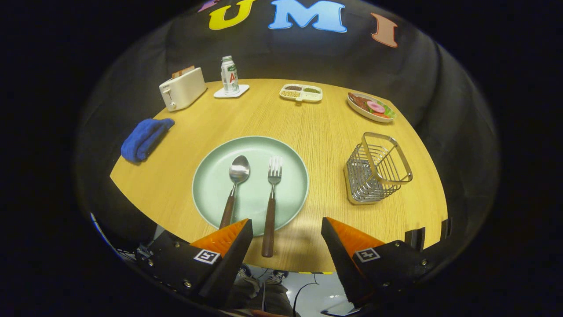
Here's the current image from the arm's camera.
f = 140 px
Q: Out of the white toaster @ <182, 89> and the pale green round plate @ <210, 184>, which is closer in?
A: pale green round plate
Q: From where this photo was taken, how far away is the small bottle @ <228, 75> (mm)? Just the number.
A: 415
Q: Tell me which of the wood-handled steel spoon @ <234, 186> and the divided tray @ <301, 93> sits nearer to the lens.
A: wood-handled steel spoon
